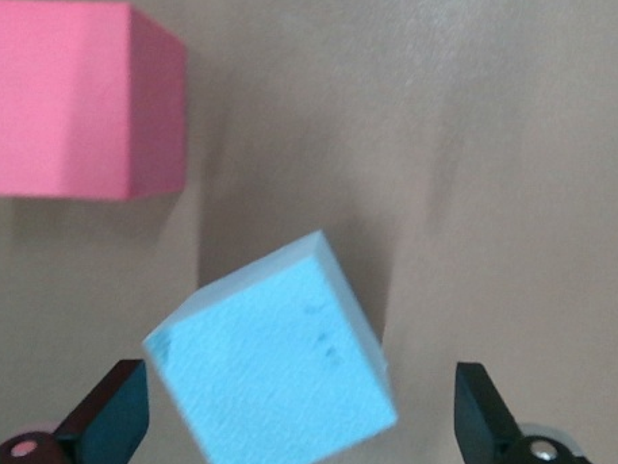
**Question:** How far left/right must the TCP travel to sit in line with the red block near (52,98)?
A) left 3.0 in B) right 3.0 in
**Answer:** A)

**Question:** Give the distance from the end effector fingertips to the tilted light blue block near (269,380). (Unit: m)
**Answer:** 0.013 m

